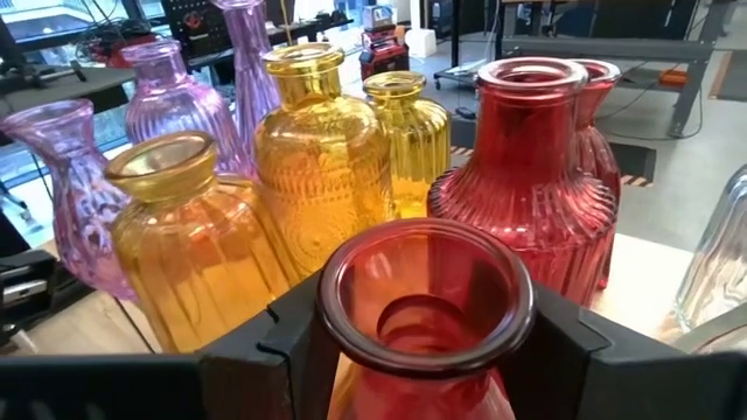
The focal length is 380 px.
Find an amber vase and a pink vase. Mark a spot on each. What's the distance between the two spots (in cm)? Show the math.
Amber vase: pixel (416, 120), depth ≈ 21.4 cm
Pink vase: pixel (53, 127), depth ≈ 18.0 cm
Gap across the image ≈ 17.8 cm
Depth gap = 21.4 − 18.0 = 3.4 cm
Distance = √(gap across the image² + depth gap²) = √(17.8² + 3.4²) = 18.1 cm
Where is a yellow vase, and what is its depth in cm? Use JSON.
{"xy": [203, 256], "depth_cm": 12.6}
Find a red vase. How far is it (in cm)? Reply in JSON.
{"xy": [519, 193], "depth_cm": 11.0}
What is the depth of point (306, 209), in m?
0.166
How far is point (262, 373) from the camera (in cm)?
4.9
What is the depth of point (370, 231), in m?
0.092
